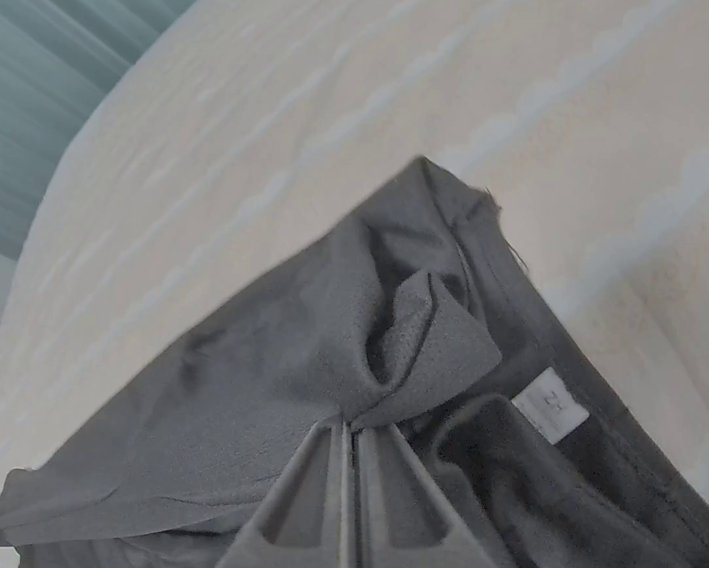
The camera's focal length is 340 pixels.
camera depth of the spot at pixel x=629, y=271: 0.101 m.
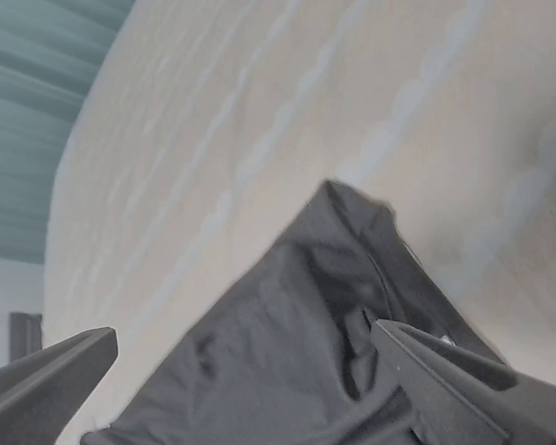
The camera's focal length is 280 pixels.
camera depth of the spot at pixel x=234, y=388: 0.188 m.
